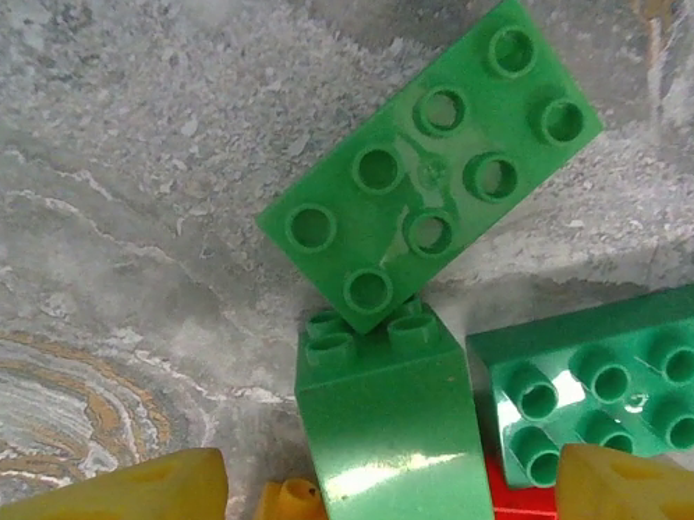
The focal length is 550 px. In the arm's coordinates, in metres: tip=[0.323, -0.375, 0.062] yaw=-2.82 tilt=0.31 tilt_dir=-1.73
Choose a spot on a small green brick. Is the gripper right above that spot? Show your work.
Small green brick: at (385, 402)
Where the gripper would land: (382, 451)
Offset right in the picture ≈ 0.000 m
Offset up in the picture ≈ 0.009 m
Picture right, in the arm's axes = (cos(yaw), sin(yaw)) = (cos(-2.82), sin(-2.82)) = (-0.949, -0.316)
Picture up, in the arm's axes = (-sin(yaw), cos(yaw)) = (0.316, -0.949)
Move = offset right · picture right + offset up · picture up = 0.000 · (-0.949, -0.316) + 0.009 · (0.316, -0.949) = (0.003, -0.009) m
New position = tip + move = (0.323, -0.375) + (0.003, -0.009) = (0.326, -0.384) m
Distance to move = √(0.003² + (-0.009)²) = 0.009 m
Lined up (within 0.02 m)? 0.009 < 0.02, so yes
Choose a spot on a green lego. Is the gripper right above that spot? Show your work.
Green lego: at (494, 116)
Where the gripper would land: (382, 451)
Offset right in the picture ≈ 0.022 m
Offset up in the picture ≈ 0.061 m
Picture right, in the arm's axes = (cos(yaw), sin(yaw)) = (cos(-2.82), sin(-2.82)) = (-0.949, -0.316)
Picture up, in the arm's axes = (-sin(yaw), cos(yaw)) = (0.316, -0.949)
Move = offset right · picture right + offset up · picture up = 0.022 · (-0.949, -0.316) + 0.061 · (0.316, -0.949) = (-0.002, -0.065) m
New position = tip + move = (0.323, -0.375) + (-0.002, -0.065) = (0.321, -0.440) m
Distance to move = √((-0.002)² + (-0.065)²) = 0.065 m
Lined up (within 0.02 m)? 0.065 ≥ 0.02, so no
